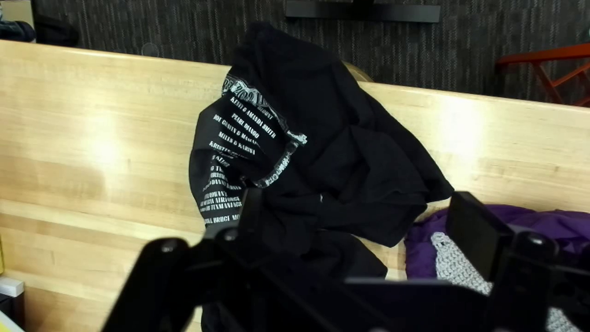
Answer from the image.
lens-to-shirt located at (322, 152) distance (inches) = 17.3
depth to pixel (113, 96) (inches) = 20.6
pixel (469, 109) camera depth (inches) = 17.7
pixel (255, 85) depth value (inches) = 15.9
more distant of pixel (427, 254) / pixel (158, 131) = pixel (158, 131)
